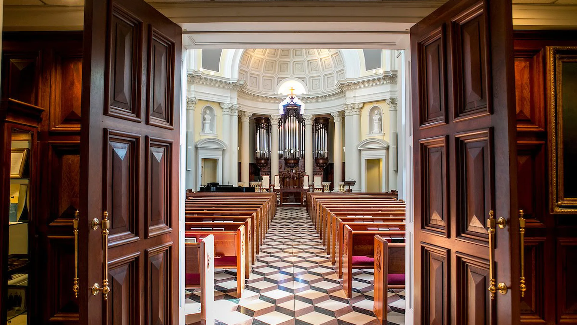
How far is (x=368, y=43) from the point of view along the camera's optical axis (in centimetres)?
310

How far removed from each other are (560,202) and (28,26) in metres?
4.52

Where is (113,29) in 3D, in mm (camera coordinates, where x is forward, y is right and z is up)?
(1901, -1026, 776)

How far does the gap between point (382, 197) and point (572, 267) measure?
768cm

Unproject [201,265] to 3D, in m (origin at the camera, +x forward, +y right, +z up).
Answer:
(2.78, -0.75, -0.88)

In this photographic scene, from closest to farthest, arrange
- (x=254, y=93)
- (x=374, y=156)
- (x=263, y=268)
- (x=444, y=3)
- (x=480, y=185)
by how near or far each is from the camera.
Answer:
(x=480, y=185), (x=444, y=3), (x=263, y=268), (x=374, y=156), (x=254, y=93)

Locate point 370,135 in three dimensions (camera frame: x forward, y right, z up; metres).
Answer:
(15.64, 3.96, 1.30)

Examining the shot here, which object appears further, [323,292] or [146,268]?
[323,292]

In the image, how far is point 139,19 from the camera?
211 cm

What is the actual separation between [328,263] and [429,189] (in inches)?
127

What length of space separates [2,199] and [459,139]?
10.4 ft

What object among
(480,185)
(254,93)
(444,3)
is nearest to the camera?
(480,185)

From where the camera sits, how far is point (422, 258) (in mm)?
2441

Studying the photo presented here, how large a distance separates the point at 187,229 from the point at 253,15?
315 cm

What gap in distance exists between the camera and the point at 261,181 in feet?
57.6

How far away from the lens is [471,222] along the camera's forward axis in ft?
6.57

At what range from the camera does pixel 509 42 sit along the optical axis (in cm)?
175

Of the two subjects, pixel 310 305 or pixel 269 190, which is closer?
pixel 310 305

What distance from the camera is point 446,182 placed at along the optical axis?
2156 mm

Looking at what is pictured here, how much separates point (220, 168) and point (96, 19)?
581 inches

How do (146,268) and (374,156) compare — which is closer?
(146,268)

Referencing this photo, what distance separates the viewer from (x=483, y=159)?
1915mm

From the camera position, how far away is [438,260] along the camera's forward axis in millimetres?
2291
